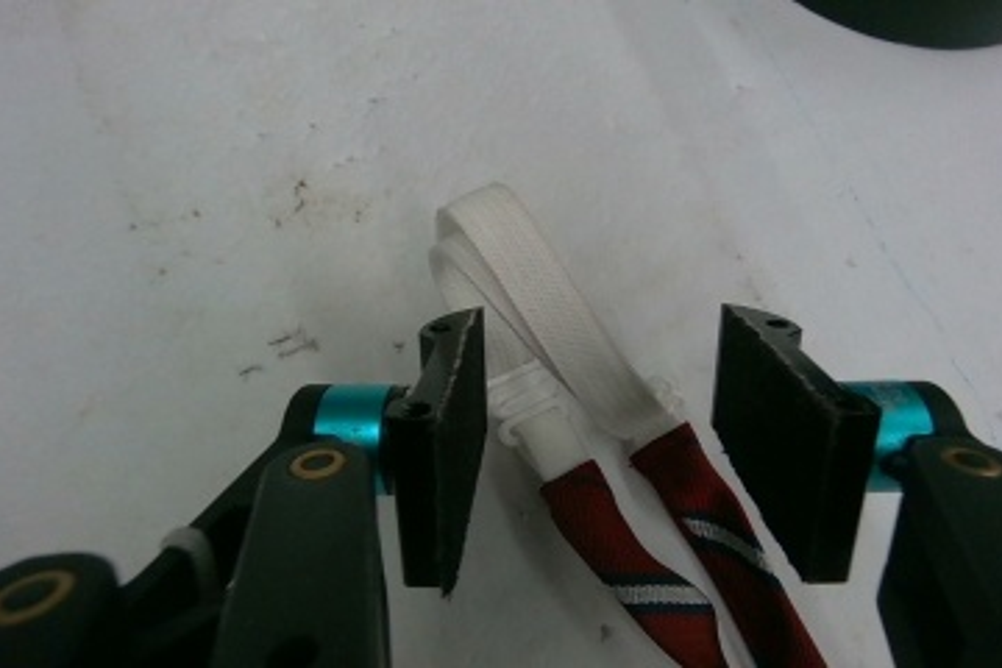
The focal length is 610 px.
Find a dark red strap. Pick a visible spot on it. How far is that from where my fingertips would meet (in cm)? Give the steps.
Where the fingertips would meet: at (587, 368), depth ≈ 11.2 cm
Dark red strap: at (697, 496), depth ≈ 12.2 cm
Forward = object depth − fingertip depth = 12.2 − 11.2 = 1.0 cm
Right of the fingertips ≈ 2.3 cm
Down from the fingertips ≈ 2.6 cm
Total distance = √(forward² + right² + down²) = √(1.0² + 2.3² + 2.6²) = 3.6 cm
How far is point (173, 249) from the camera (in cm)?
12.3
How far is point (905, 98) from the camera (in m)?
0.164
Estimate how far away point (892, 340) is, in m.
0.143
